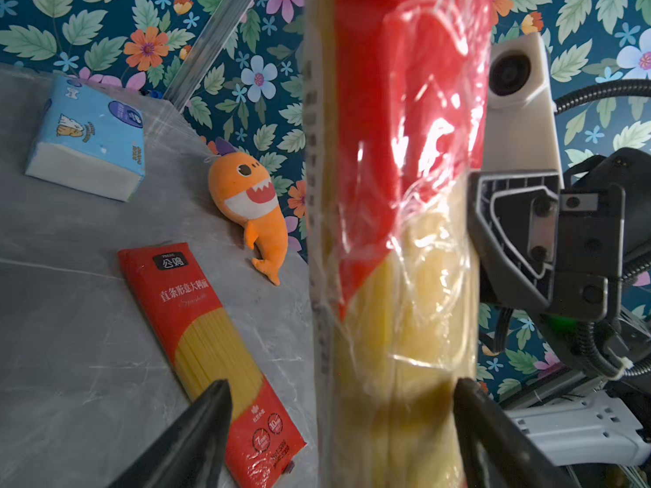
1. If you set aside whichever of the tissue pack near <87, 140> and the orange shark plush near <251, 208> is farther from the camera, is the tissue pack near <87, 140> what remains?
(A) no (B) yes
(B)
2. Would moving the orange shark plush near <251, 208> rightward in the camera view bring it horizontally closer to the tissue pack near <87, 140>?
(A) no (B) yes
(A)
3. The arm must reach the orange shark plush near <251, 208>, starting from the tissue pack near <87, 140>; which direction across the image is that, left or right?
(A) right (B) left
(A)
